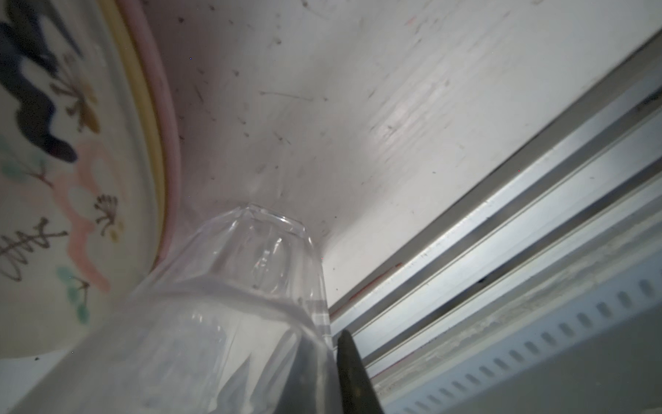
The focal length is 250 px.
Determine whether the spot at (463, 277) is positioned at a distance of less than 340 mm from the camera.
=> Yes
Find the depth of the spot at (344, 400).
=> 67 mm
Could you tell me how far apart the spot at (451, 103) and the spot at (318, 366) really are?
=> 102 mm
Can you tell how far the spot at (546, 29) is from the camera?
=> 88 mm
